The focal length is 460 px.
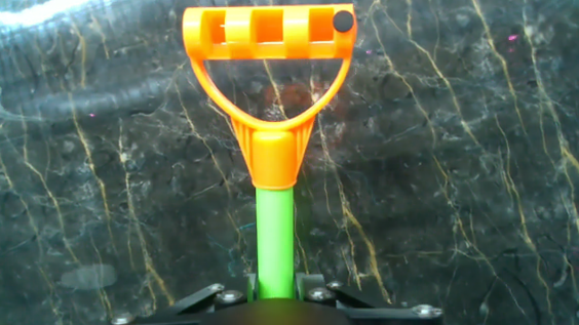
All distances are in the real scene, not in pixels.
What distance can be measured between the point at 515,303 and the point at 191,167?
23.7 centimetres

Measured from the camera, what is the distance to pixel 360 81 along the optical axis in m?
0.32

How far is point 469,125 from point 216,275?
7.98 inches

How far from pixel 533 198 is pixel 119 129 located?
290mm

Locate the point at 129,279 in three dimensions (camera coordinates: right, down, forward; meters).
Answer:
(-0.115, 0.085, 0.336)

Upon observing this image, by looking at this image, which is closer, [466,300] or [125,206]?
[466,300]

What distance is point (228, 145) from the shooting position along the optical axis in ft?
1.08

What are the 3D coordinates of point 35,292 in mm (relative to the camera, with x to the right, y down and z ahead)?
(-188, 96, 344)

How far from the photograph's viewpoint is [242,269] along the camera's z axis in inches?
12.92

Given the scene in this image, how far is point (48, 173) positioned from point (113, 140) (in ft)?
0.18

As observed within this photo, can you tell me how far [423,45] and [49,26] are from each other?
27.4 cm

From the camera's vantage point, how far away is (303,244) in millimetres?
324

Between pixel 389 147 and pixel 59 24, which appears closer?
pixel 389 147

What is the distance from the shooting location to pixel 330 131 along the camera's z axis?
32.3cm

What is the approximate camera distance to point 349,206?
1.052 ft

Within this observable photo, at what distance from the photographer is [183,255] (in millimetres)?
332

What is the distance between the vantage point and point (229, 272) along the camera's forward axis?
1.079 ft

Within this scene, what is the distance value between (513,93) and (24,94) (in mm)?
350

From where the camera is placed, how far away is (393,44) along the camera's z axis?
1.048 ft

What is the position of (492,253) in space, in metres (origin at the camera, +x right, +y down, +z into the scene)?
(0.134, 0.060, 0.310)

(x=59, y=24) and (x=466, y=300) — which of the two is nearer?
(x=466, y=300)
